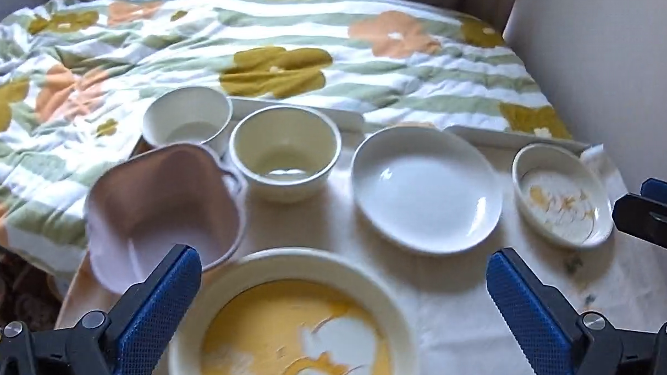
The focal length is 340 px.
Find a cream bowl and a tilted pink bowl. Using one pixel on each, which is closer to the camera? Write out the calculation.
Cream bowl: pixel (285, 152), depth: about 37.6 cm
Tilted pink bowl: pixel (164, 211), depth: about 31.6 cm
Depths: 31.6 < 37.6
Closer to the camera: tilted pink bowl
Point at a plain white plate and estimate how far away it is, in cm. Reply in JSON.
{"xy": [425, 189], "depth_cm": 37.7}
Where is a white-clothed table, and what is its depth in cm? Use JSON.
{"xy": [461, 343], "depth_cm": 25.7}
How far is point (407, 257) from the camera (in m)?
0.317
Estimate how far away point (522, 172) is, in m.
0.408
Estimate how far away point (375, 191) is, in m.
0.368
